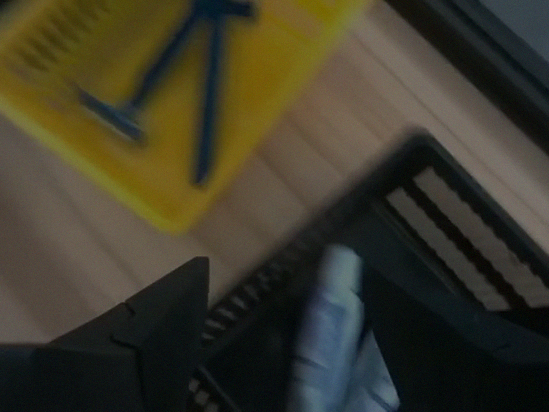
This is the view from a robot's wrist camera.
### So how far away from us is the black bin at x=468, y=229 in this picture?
16.8 centimeters

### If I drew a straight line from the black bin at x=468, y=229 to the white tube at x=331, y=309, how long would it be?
7.1 centimeters

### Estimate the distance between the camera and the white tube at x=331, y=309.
15.6 centimeters

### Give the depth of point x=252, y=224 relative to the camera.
19.6 centimeters

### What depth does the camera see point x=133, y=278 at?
18.3 centimeters

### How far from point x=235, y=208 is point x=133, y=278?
6.3 centimeters

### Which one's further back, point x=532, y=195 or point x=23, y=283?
point x=532, y=195

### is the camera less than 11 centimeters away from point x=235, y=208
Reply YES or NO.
NO

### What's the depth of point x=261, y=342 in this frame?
18.0 centimeters

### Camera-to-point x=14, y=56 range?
15.5 centimeters

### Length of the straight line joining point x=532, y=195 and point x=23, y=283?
27.5 centimeters

